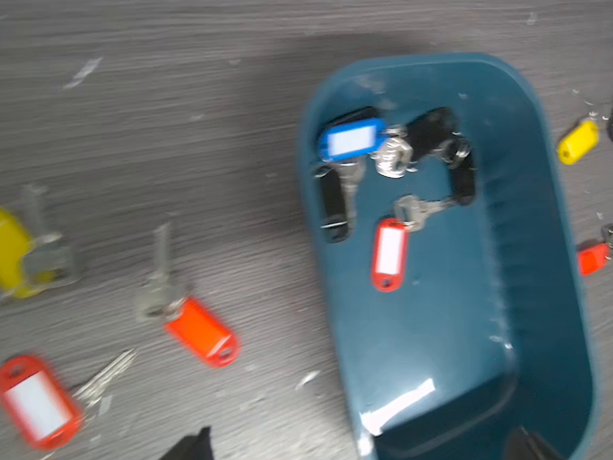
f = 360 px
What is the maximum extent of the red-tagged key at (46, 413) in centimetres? 5.0
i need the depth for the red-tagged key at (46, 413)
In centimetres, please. 18.7
